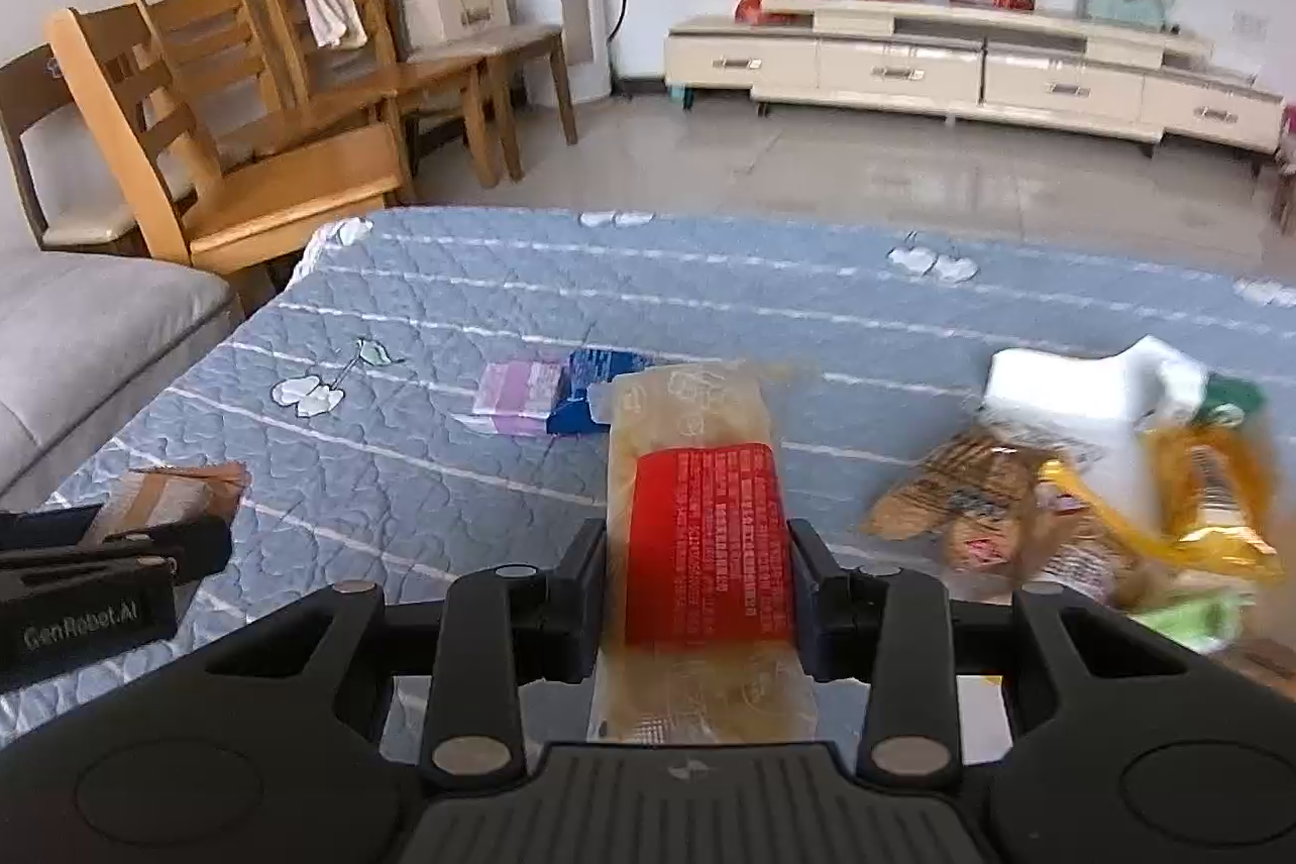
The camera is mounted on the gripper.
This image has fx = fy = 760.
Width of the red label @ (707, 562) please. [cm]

2.7 cm

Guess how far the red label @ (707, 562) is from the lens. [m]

0.122 m

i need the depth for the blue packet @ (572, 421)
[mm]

400 mm

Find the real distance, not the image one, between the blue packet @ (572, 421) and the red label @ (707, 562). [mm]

288 mm

